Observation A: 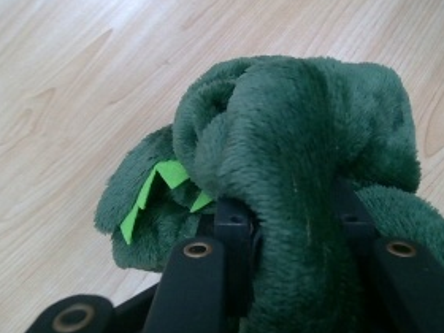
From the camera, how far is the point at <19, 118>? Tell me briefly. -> The point at <19, 118> sits 287 millimeters from the camera.
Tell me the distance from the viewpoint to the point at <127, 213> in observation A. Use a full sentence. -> The point at <127, 213> in observation A appears at a camera distance of 127 millimeters.
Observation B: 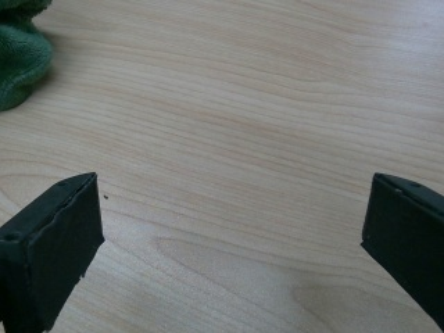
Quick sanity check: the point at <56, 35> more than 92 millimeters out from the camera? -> Yes
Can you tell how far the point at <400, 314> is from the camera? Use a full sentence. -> In camera coordinates, the point at <400, 314> has a depth of 115 millimeters.
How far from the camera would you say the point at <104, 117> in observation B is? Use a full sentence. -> The estimated depth of the point at <104, 117> in observation B from the camera is 167 millimeters.
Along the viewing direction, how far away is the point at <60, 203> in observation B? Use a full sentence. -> The camera's distance to the point at <60, 203> in observation B comes out to 64 millimeters.
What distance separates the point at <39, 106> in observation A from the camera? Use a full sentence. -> The estimated depth of the point at <39, 106> in observation A from the camera is 288 millimeters.
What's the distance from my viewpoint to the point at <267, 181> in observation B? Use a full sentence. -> Measured from the camera, the point at <267, 181> in observation B is 147 millimeters away.
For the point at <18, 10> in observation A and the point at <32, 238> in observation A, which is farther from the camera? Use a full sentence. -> Between the point at <32, 238> in observation A and the point at <18, 10> in observation A, the one that lies farther from the camera is the point at <18, 10> in observation A.
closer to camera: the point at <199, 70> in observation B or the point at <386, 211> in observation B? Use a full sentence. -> Weighing the point at <199, 70> in observation B against the point at <386, 211> in observation B for camera distance, the nearer is the point at <386, 211> in observation B.
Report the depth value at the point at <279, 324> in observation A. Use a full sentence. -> The estimated depth of the point at <279, 324> in observation A from the camera is 67 millimeters.
